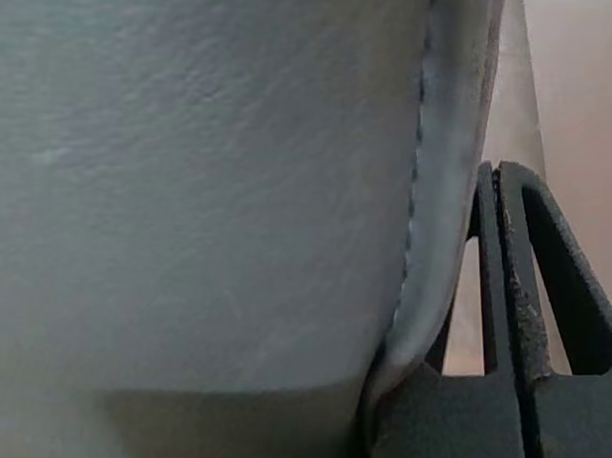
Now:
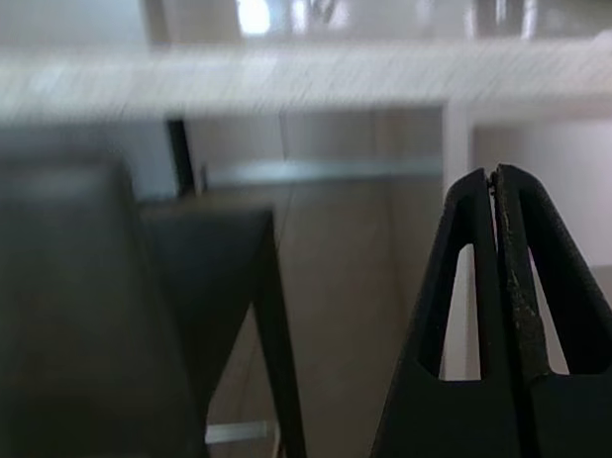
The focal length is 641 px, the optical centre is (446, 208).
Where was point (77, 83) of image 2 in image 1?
out of view
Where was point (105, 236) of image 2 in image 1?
out of view
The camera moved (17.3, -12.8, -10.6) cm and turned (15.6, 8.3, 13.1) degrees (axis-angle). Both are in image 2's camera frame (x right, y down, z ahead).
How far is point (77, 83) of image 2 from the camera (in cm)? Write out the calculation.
Match in image 1: out of view, so can't triangulate
Depth ≈ 40.1 cm
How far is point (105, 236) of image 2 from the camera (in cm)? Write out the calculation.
Match in image 1: out of view, so can't triangulate
Depth ≈ 42.2 cm
